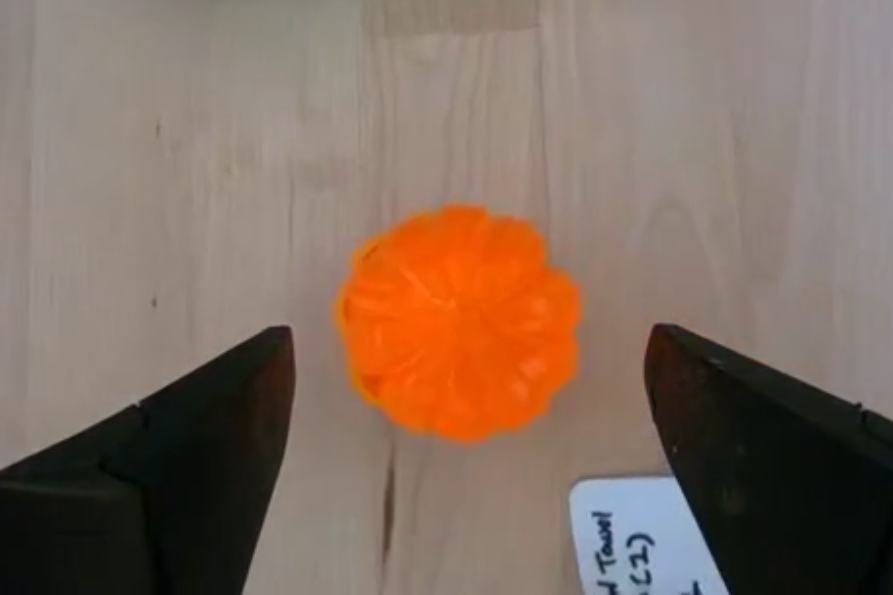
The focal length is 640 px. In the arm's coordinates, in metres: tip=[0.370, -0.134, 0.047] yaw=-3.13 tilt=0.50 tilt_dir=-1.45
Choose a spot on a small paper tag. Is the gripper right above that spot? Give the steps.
Small paper tag: pixel (641, 549)
Spot straight below the gripper: (454, 357)
Offset right in the picture ≈ 0.040 m
Offset up in the picture ≈ -0.041 m
Picture right, in the arm's axes = (cos(yaw), sin(yaw)) = (cos(-3.13), sin(-3.13)) = (-1.000, -0.012)
Picture up, in the arm's axes = (-sin(yaw), cos(yaw)) = (0.012, -1.000)
Move = offset right × picture right + offset up × picture up = 0.040 × (-1.000, -0.012) + (-0.041) × (0.012, -1.000) = (-0.040, 0.041) m
Goal = tip + move = (0.370, -0.134) + (-0.040, 0.041) = (0.330, -0.093) m
Length of the move = √((-0.040)² + 0.041²) = 0.057 m
Lined up (within 0.02 m)? 0.057 ≥ 0.02, so no
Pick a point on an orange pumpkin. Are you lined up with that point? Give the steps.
Orange pumpkin: pixel (459, 308)
Spot straight below the gripper: (454, 357)
Offset right in the picture ≈ 0.001 m
Offset up in the picture ≈ 0.010 m
Picture right, in the arm's axes = (cos(yaw), sin(yaw)) = (cos(-3.13), sin(-3.13)) = (-1.000, -0.012)
Picture up, in the arm's axes = (-sin(yaw), cos(yaw)) = (0.012, -1.000)
Move = offset right × picture right + offset up × picture up = 0.001 × (-1.000, -0.012) + 0.010 × (0.012, -1.000) = (-0.001, -0.010) m
Goal = tip + move = (0.370, -0.134) + (-0.001, -0.010) = (0.369, -0.144) m
Length of the move = √((-0.001)² + (-0.010)²) = 0.010 m
Lined up (within 0.02 m)? 0.010 < 0.02, so yes
